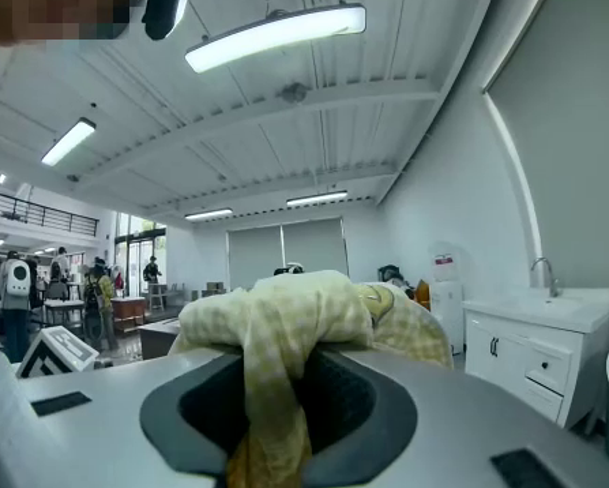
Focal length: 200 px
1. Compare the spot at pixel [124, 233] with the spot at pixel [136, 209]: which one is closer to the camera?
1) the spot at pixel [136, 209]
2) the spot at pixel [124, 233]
1)
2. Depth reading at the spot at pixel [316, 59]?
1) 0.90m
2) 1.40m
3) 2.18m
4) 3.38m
2)
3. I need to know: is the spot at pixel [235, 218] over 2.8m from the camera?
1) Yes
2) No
1)
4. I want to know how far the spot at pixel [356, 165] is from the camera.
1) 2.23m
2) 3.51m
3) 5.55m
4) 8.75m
2)
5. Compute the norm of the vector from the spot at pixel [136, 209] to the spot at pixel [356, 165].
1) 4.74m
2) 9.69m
1)
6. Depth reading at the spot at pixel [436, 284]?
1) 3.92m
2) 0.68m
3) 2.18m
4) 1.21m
3)
